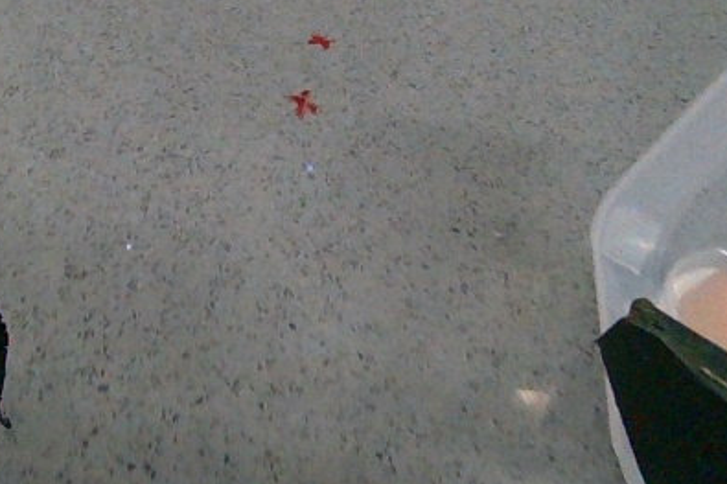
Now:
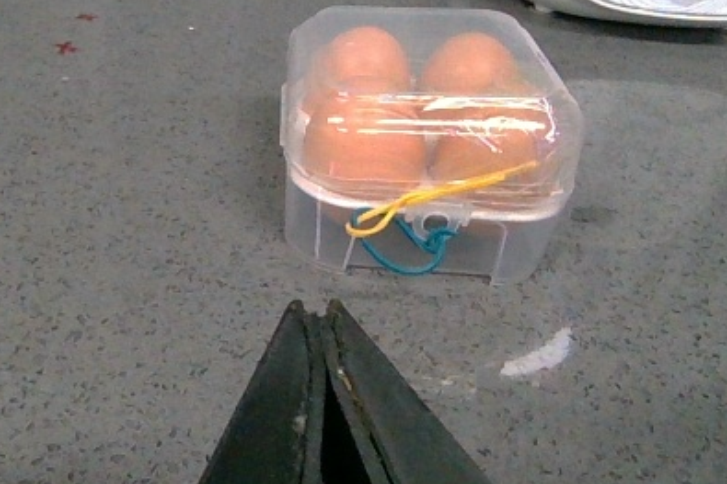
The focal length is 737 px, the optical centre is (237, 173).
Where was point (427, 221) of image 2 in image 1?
out of view
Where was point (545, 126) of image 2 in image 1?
out of view
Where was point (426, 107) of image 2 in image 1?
out of view
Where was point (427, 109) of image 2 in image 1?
out of view
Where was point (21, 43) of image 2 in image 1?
[242, 87]
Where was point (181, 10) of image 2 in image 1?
[437, 30]
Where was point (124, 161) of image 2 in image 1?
[408, 351]
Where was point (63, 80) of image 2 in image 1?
[306, 169]
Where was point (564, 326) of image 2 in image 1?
out of view
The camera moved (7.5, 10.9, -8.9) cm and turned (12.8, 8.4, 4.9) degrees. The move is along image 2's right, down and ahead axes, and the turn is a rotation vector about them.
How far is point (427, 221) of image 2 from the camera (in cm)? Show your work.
In image 1: out of view, so can't triangulate
Depth by eye ≈ 23.8 cm
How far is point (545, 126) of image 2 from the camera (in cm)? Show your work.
In image 1: out of view, so can't triangulate
Depth by eye ≈ 23.0 cm
